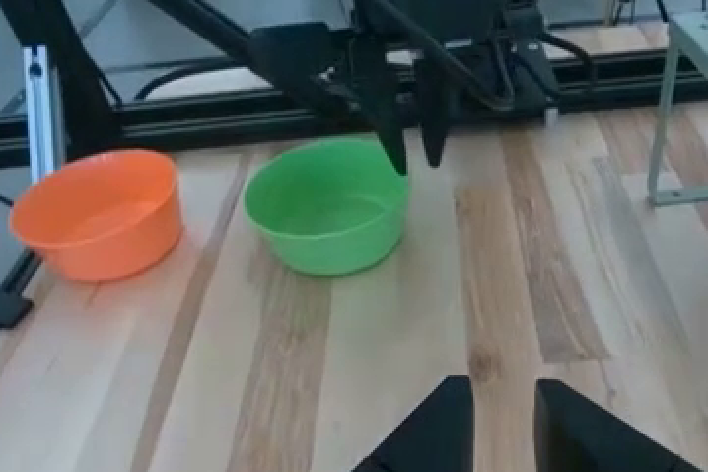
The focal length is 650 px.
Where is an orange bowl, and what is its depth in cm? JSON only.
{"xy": [95, 218], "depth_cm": 50.0}
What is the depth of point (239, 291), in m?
0.446
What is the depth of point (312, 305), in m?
0.430
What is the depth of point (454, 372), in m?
0.379
